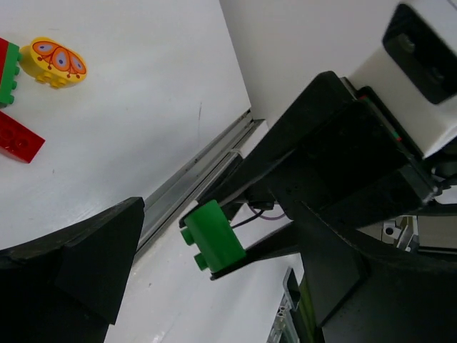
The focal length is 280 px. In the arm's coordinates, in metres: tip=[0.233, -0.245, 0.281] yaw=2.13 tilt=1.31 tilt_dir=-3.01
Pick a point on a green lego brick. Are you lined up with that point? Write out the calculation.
Green lego brick: pixel (208, 230)
Spot straight below the gripper: (212, 205)
Gap right in the picture ≈ -0.001 m
Gap up in the picture ≈ -0.013 m
Picture right, in the arm's axes = (cos(yaw), sin(yaw)) = (cos(2.13), sin(2.13)) = (-0.531, 0.848)
Picture up, in the arm's axes = (-sin(yaw), cos(yaw)) = (-0.848, -0.531)
Move = gap right × picture right + gap up × picture up = -0.001 × (-0.531, 0.848) + (-0.013) × (-0.848, -0.531) = (0.012, 0.006) m
New position = tip + move = (0.233, -0.245) + (0.012, 0.006) = (0.245, -0.239) m
Distance to move = √(0.012² + 0.006²) = 0.013 m
Lined up (within 0.02 m)? 0.013 < 0.02, so yes
